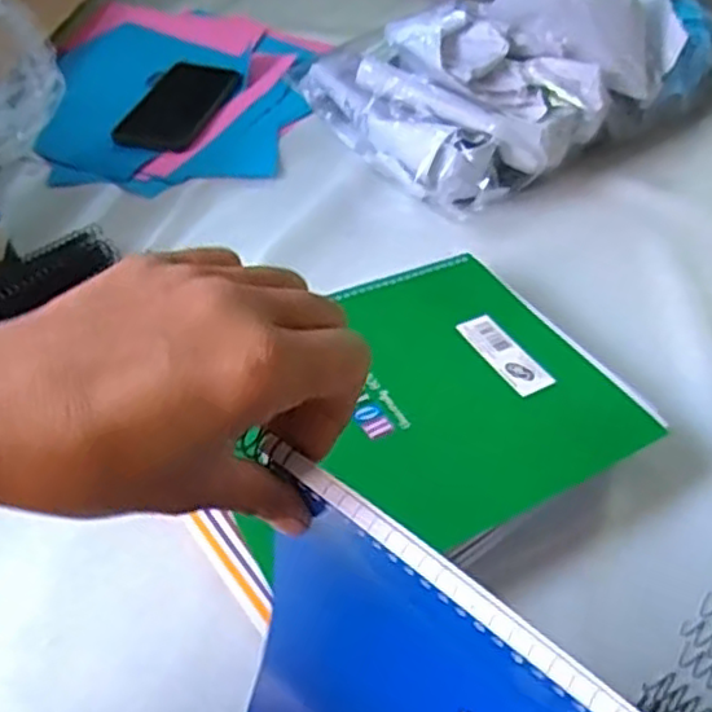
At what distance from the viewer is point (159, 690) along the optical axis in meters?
0.397

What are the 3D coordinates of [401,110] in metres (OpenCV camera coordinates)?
(0.041, -0.219, 0.693)

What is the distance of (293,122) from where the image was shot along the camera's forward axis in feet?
2.641

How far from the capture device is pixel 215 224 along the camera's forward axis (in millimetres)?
670

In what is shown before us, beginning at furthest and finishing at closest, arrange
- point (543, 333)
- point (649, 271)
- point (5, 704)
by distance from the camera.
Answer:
1. point (649, 271)
2. point (543, 333)
3. point (5, 704)

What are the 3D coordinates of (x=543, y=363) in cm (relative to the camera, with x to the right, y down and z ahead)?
(12.0, 0.4, 50.6)

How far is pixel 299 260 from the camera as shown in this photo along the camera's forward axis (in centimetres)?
65.3

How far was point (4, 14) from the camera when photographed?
0.571m

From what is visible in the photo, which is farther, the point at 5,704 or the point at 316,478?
the point at 5,704

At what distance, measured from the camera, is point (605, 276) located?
642 millimetres

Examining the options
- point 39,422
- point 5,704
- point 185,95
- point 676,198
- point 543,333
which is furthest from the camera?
point 185,95

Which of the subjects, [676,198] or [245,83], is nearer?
[676,198]

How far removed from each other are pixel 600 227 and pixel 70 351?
57.0 centimetres

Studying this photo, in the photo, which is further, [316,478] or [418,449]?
[418,449]

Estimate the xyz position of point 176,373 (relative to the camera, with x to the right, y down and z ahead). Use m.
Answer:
(-0.047, 0.004, 0.205)

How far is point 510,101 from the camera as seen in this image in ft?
2.283

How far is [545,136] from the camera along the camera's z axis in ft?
2.203

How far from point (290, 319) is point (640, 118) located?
2.081 ft

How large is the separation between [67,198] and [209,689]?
1.611ft

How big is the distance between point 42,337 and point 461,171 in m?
0.510

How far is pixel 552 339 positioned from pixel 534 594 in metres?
0.163

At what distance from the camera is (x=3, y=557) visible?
449 millimetres

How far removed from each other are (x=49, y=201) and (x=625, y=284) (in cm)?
51.3
